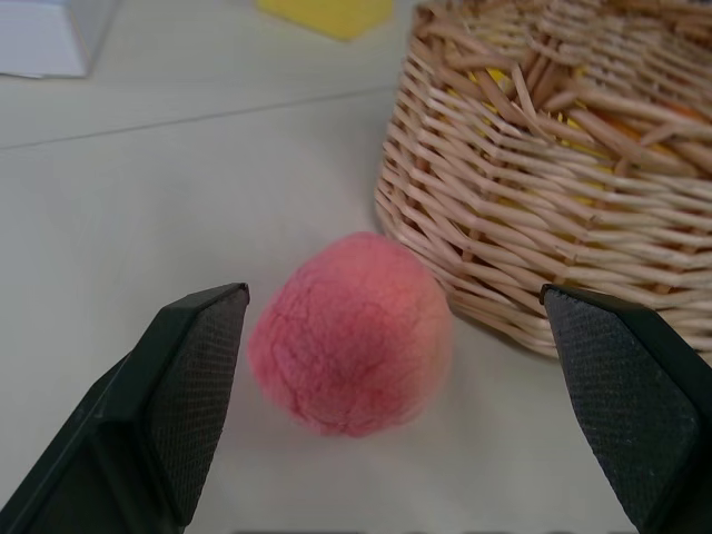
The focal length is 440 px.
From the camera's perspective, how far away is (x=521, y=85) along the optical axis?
13.0cm

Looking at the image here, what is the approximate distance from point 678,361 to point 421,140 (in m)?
0.126

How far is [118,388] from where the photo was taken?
62 millimetres

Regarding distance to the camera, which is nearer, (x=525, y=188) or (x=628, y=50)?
(x=525, y=188)

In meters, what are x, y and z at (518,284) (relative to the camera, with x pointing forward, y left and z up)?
(0.167, -0.062, -0.006)

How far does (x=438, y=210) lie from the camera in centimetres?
17.7

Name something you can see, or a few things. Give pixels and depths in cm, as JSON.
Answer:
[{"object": "peach", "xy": [353, 335], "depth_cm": 12.6}, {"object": "basket wall", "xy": [524, 224], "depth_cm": 15.2}]

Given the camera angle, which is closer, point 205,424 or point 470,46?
point 205,424

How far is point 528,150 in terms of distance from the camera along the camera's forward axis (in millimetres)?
140

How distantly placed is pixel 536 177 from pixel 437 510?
0.355ft

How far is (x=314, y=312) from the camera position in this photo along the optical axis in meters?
0.129

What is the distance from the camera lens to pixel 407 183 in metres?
0.186

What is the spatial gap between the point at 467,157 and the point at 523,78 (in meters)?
0.034

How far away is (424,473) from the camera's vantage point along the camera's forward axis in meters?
0.134

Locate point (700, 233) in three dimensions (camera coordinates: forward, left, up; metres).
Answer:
(0.135, -0.108, 0.011)

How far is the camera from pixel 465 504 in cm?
13.0

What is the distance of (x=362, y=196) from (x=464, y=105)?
0.098 metres

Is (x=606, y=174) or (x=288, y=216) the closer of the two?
(x=606, y=174)
